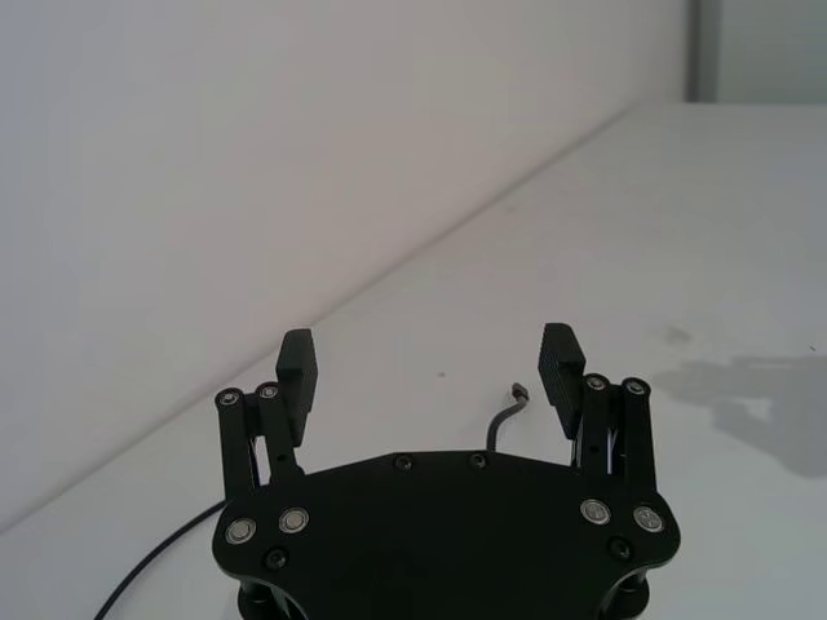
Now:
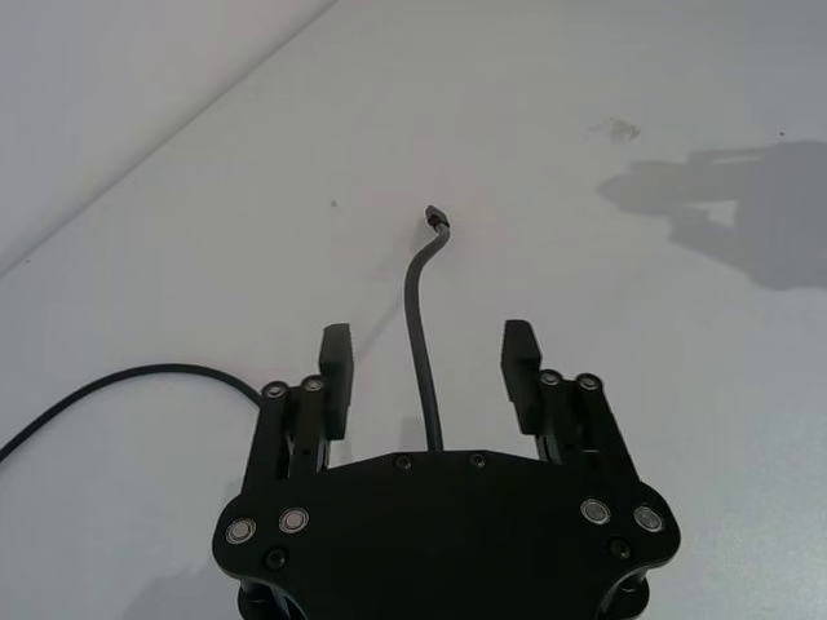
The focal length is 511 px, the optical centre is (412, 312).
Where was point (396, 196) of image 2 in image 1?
[487, 373]
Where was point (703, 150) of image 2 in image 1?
[746, 356]
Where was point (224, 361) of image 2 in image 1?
hidden
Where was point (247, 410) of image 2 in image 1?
hidden
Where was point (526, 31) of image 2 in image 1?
[602, 254]
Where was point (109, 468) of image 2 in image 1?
hidden
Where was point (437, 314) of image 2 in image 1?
hidden
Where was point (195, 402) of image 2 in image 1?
hidden
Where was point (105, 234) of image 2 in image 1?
hidden
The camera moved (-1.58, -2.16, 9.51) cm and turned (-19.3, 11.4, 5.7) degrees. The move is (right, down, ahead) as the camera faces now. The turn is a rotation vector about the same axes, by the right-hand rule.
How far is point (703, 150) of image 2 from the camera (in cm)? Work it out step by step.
In image 1: (746, 356)
Lens distortion: small
With the camera's turn undone = (746, 356) rotated by (19.3, -11.4, -5.7) degrees = (619, 158)
Disparity in x = 619 − 703 = -84 px
Pixels from centre = 619 − 412 = 207 px
Depth = (focal length × move right − pixels from centre × move ahead) ÷ disparity = (511 × (-1.58) − 207 × 9.51) ÷ (-84) = (-807.38 − 1968.57) ÷ (-84) = -2775.95 ÷ (-84) = 33.0 cm
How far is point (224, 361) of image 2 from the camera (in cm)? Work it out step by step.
In image 1: hidden, so can't triangulate
Depth ≈ 31.0 cm
